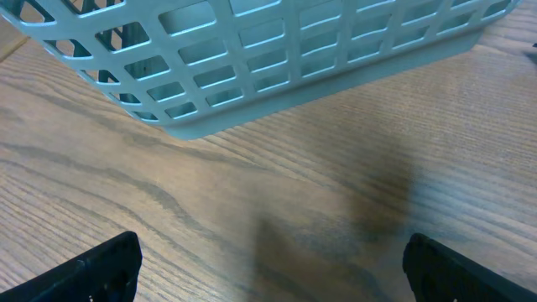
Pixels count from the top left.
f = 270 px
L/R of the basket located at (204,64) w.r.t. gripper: left
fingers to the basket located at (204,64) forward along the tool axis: 9.8 cm
